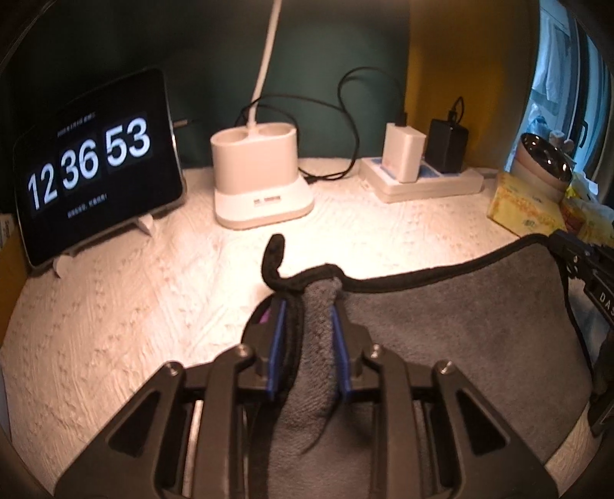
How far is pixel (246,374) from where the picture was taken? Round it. ~0.07 m.
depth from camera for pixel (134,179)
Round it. ~0.20 m.
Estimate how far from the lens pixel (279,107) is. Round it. ~0.24 m.
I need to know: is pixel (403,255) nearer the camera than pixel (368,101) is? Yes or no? Yes.
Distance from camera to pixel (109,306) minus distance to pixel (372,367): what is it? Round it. ~0.08 m.
